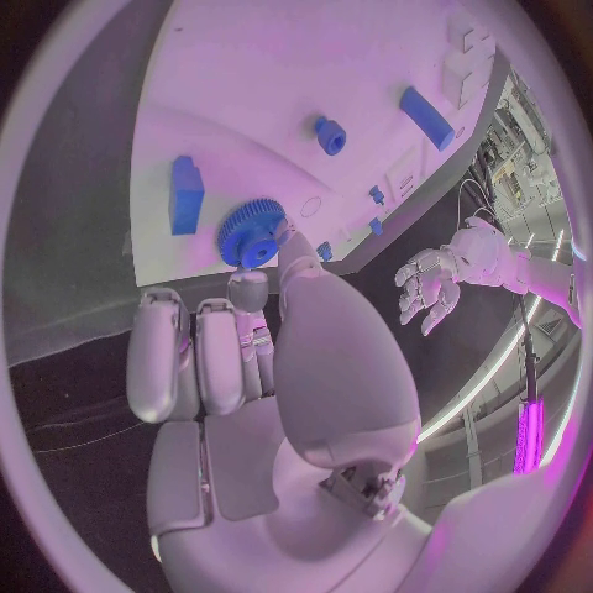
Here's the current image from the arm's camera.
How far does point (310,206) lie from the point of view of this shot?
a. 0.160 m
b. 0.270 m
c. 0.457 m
a.

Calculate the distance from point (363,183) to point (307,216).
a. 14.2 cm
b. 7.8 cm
b.

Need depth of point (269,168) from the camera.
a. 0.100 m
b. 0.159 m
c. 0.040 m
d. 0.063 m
a.

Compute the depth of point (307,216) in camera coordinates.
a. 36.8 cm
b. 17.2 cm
b.

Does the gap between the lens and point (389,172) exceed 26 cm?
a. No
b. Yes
a.

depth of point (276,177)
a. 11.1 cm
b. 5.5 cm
a.

